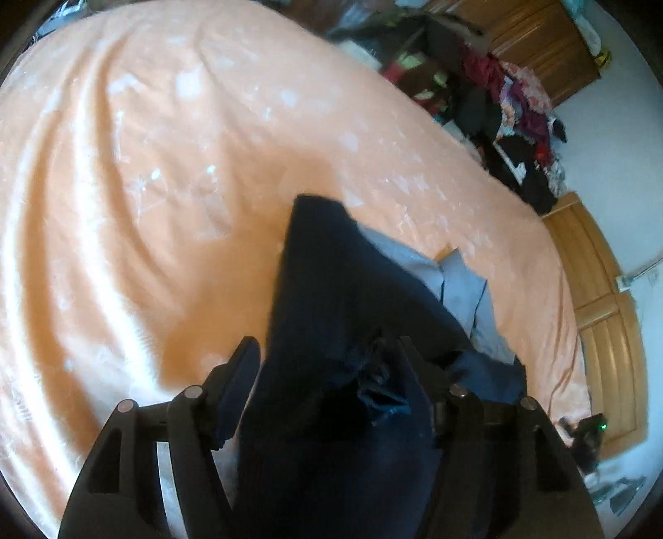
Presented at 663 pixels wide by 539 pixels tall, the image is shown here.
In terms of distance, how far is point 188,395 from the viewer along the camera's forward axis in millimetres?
66

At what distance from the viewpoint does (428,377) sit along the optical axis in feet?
0.265

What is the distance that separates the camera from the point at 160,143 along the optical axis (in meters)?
0.122

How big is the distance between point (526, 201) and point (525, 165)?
0.226m

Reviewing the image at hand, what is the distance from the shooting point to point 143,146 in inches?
4.44

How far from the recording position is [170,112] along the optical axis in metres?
0.131

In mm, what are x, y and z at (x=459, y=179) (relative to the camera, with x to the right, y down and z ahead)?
(318, -240, 534)

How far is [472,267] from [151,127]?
43.7 centimetres

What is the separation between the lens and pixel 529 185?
3.475 feet

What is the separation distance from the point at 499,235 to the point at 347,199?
565 mm

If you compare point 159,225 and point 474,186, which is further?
point 474,186

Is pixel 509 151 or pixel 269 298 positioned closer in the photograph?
pixel 269 298

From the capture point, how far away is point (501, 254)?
52.0cm

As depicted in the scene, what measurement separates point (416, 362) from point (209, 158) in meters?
0.169

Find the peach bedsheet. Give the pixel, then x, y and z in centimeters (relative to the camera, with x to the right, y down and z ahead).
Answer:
(145, 187), at (-10.5, -5.1, 11.0)

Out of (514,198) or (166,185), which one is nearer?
(166,185)

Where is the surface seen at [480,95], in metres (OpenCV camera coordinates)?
(0.821, -0.995, 0.939)

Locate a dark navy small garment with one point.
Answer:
[332,290]

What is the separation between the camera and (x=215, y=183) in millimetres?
141
